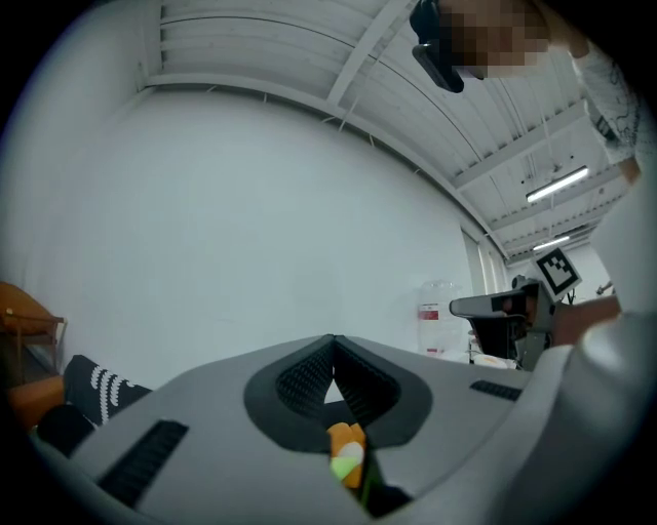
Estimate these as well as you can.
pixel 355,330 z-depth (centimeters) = 74.8
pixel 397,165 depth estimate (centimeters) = 144.8
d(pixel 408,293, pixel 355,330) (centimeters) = 47.6
